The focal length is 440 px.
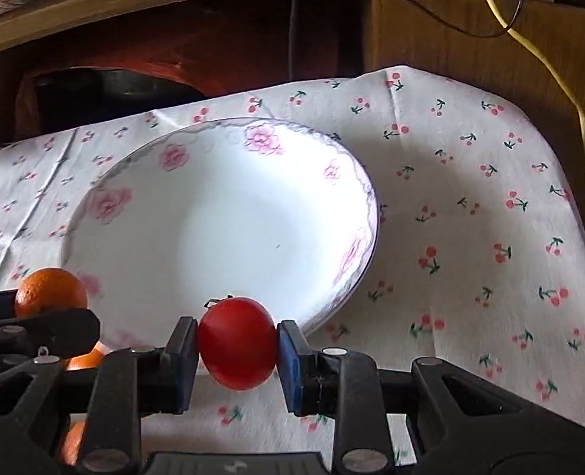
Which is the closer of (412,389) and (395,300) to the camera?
(412,389)

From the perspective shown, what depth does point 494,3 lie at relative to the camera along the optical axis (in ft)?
0.854

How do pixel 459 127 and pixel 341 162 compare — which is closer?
pixel 341 162

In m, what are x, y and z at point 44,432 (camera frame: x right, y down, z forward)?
(-0.042, 0.035, 0.063)

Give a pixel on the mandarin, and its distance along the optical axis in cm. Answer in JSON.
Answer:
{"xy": [49, 290], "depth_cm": 15.2}

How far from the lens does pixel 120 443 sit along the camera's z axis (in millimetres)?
59

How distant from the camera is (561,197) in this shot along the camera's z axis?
24.2cm

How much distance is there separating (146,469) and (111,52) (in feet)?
1.361

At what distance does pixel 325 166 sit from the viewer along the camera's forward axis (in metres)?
0.260

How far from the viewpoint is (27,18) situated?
26.5cm

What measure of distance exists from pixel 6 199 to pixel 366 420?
356 millimetres

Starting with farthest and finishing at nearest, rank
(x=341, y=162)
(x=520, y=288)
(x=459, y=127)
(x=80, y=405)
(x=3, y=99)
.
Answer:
(x=3, y=99) → (x=459, y=127) → (x=341, y=162) → (x=520, y=288) → (x=80, y=405)

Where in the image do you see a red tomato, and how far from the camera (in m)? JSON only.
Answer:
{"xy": [238, 342], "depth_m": 0.127}

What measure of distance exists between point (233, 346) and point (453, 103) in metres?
0.248

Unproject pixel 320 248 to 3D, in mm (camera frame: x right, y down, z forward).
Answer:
(15, 6, 238)

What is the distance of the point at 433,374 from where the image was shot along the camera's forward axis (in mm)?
86

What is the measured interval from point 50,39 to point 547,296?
0.522m

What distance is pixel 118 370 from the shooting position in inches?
3.21

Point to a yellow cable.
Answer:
(546, 64)

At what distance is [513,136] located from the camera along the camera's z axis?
279 millimetres
